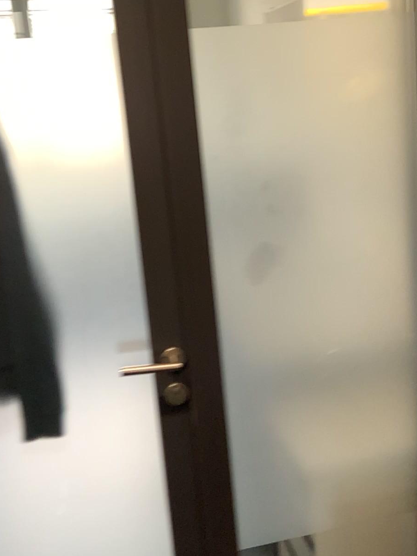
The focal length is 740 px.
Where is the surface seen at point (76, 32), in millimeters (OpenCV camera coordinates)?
(-274, -507, 1503)

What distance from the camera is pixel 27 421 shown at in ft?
5.57

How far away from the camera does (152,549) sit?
182 cm

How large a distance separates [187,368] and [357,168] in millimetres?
600

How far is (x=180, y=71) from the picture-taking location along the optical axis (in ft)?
5.00

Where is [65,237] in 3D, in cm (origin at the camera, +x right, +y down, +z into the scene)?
(-31, -9, 160)

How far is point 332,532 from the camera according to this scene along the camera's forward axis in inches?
79.9

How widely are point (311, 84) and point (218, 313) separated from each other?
21.9 inches

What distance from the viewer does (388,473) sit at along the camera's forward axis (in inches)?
78.0

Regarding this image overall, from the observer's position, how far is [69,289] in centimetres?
163

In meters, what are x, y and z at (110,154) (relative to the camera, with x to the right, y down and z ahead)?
(-0.21, -0.27, 1.57)

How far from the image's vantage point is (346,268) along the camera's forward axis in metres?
1.72

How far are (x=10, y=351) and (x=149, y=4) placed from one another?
31.7 inches

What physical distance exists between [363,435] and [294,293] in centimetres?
44

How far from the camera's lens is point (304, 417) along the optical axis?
180cm

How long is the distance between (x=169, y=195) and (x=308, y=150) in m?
0.33

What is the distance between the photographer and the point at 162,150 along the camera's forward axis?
1.55 meters

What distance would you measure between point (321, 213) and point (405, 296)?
0.31 meters
